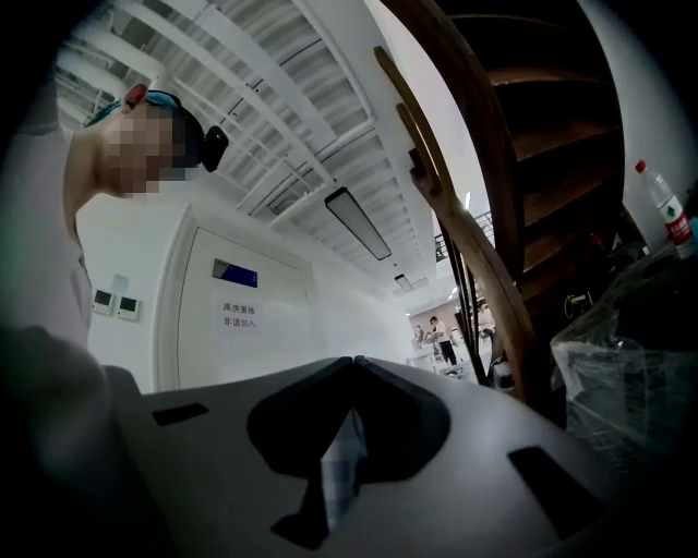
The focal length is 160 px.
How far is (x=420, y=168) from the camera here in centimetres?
107.5

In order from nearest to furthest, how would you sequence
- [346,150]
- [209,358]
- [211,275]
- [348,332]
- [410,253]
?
1. [209,358]
2. [211,275]
3. [346,150]
4. [348,332]
5. [410,253]

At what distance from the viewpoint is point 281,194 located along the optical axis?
130.6 cm

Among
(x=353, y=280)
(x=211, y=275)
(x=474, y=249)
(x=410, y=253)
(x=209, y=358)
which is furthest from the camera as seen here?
(x=410, y=253)

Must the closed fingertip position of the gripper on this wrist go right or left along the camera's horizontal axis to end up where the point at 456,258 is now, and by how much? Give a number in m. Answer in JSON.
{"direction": "right", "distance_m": 0.916}

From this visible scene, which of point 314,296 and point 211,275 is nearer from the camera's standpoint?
point 211,275

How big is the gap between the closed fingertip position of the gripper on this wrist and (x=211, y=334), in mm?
836

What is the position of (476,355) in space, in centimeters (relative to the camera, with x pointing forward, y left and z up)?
(204.3, -188.0, -119.7)

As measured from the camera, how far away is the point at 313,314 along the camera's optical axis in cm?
132.1

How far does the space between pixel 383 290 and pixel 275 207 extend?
118.01 inches

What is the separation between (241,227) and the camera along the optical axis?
3.306ft

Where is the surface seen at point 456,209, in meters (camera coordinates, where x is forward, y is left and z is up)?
(0.878, -0.636, 0.420)

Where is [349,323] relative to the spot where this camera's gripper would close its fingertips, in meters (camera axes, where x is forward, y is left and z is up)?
(1.681, 0.033, -0.451)

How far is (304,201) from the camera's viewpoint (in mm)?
1130

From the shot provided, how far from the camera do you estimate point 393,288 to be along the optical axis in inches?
179.03

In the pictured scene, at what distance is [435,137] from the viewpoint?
0.642 metres

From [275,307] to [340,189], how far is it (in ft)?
3.090

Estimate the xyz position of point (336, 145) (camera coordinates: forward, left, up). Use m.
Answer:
(0.854, 0.103, 0.817)

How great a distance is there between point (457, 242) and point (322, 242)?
1.552m

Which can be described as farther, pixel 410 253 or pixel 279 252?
pixel 410 253

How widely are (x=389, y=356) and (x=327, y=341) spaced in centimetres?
153.4

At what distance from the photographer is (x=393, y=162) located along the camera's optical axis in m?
1.247

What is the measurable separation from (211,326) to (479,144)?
1384 mm

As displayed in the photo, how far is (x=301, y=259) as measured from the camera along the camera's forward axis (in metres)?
1.500

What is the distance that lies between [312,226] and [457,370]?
3.911 m

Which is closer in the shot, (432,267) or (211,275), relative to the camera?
(211,275)

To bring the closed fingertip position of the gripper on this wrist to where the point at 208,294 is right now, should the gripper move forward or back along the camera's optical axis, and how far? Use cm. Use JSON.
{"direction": "forward", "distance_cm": 55.4}
